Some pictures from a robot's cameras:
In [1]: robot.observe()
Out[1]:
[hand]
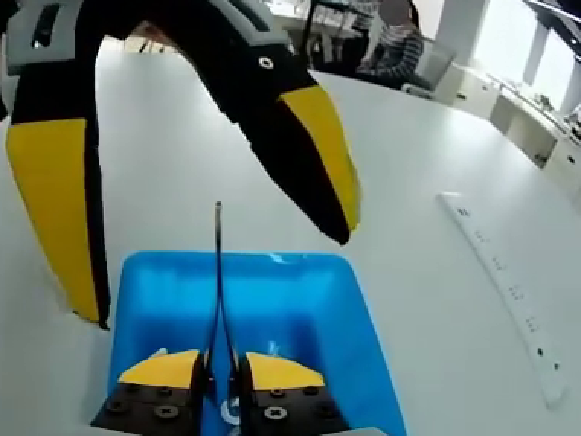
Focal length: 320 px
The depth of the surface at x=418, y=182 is 0.401 metres.
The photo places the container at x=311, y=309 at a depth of 0.197 metres.
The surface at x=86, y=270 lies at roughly 0.062 metres from the camera.
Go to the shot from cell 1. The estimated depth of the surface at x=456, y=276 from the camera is 0.281 metres.
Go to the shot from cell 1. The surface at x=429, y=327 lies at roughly 0.229 metres from the camera.
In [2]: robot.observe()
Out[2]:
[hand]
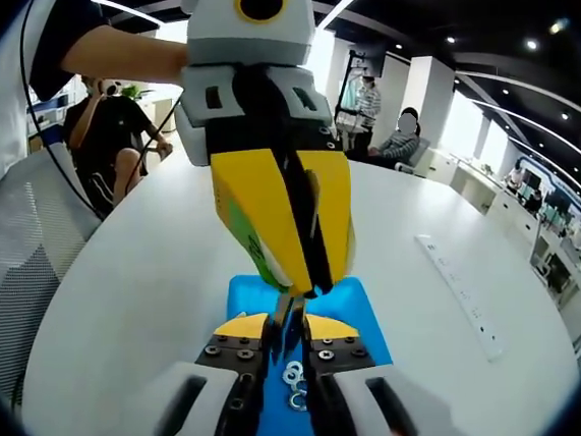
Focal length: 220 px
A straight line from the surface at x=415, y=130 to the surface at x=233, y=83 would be 2.247 metres long.
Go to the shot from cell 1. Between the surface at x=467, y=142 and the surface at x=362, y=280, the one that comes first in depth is the surface at x=362, y=280.
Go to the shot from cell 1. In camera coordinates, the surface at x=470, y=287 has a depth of 0.276 metres.
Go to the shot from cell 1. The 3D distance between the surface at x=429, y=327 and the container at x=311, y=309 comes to 0.107 metres.
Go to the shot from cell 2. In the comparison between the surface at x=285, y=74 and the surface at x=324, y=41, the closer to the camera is the surface at x=285, y=74.
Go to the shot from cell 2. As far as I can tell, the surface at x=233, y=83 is 0.098 metres from the camera.
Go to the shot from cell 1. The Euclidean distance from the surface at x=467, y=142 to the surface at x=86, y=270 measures 0.730 metres.
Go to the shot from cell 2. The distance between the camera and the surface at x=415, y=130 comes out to 1.757 metres.
